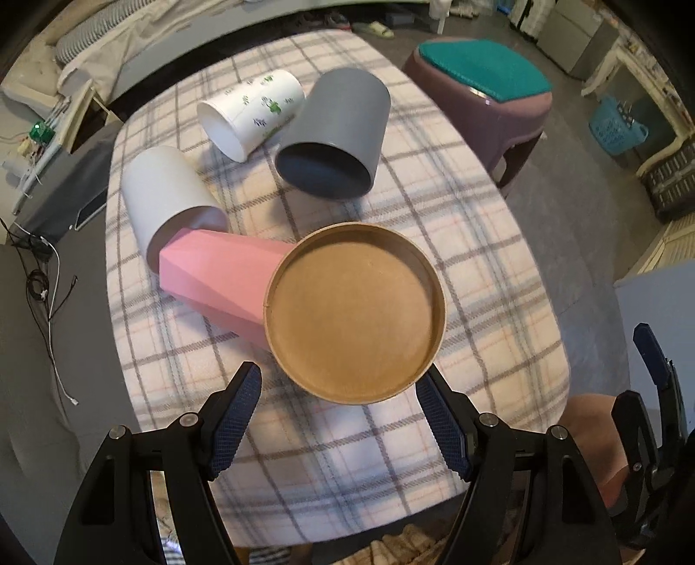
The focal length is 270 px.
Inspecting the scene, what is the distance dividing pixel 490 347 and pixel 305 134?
20.1 cm

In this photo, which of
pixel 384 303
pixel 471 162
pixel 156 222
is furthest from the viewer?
pixel 471 162

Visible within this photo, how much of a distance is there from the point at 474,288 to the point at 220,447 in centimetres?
19.5

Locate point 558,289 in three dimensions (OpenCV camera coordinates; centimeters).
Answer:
(76.2, -2.8, 68.9)

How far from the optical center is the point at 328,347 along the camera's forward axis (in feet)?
0.354

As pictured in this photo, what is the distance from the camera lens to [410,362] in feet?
0.339

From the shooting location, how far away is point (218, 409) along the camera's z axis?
0.078 metres

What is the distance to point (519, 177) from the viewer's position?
0.748 meters

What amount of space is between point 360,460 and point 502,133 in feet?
1.665

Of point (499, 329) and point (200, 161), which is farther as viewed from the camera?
point (200, 161)

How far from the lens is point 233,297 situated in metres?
0.139

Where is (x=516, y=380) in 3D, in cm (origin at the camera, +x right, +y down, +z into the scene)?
(14.6, 6.8, 17.5)

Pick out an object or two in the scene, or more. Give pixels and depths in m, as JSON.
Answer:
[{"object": "grey cup", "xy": [335, 135], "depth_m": 0.140}, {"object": "purple stool", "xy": [482, 104], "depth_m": 0.291}, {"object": "plaid-covered counter", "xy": [478, 261], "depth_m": 0.192}, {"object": "brown paper cup", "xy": [354, 313], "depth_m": 0.110}, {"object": "plaid-covered table", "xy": [491, 304], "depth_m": 0.186}]

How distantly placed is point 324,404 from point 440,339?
11.4 cm

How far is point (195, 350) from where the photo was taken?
19.3 centimetres

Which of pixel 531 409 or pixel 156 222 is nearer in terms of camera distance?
pixel 156 222

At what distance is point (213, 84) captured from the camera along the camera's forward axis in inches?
9.73

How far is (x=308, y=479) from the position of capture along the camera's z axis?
0.173 meters
